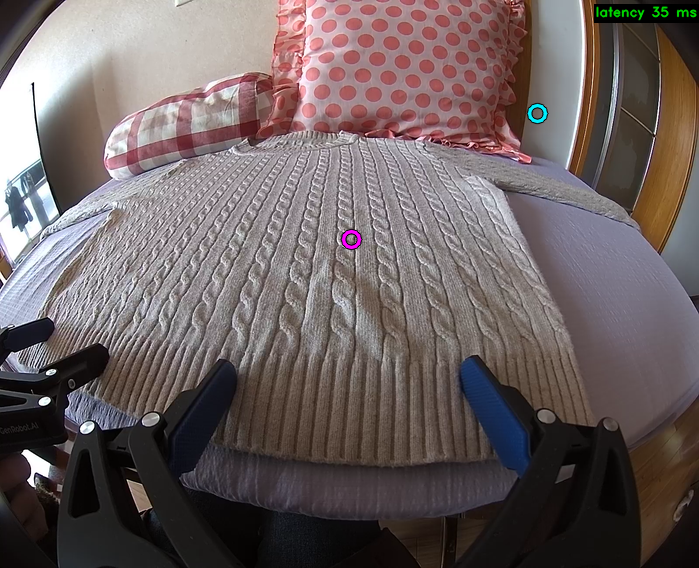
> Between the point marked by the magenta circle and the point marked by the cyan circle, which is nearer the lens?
point marked by the magenta circle
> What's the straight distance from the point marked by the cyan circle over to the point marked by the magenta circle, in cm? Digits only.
69.2
